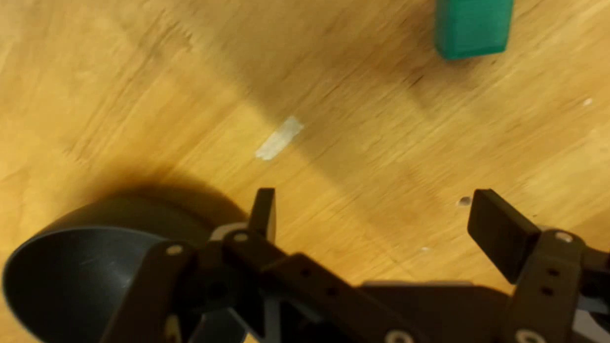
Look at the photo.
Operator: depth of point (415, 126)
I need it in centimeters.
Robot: approximately 25.2 cm
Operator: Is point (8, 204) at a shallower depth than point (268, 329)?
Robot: no
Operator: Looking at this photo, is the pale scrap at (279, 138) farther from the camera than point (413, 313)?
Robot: yes
